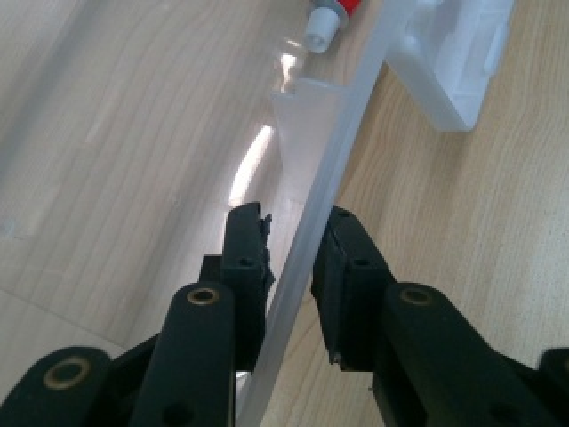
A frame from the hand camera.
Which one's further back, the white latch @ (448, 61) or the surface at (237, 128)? The surface at (237, 128)
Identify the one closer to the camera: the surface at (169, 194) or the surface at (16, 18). The surface at (169, 194)
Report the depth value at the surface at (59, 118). 20.5 centimeters
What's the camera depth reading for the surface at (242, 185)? 19.1 centimeters
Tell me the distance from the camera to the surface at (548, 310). 17.3 centimeters
